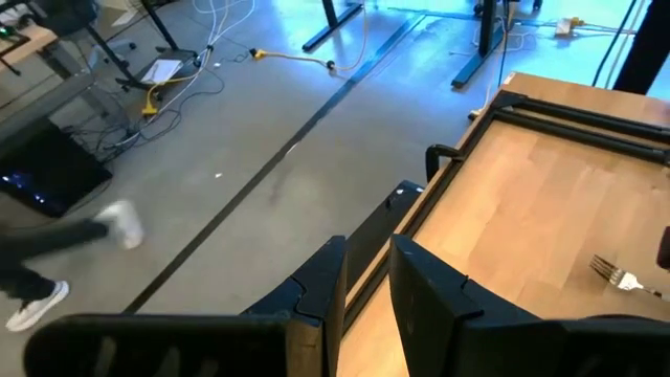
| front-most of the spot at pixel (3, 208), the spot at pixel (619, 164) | spot at pixel (619, 164) |
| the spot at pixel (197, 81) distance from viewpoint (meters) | 3.0 |
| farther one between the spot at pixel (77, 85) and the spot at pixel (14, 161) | spot at pixel (77, 85) |
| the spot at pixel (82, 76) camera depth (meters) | 2.4 |
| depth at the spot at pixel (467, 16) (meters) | 2.7 |
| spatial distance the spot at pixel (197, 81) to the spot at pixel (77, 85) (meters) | 0.9 |
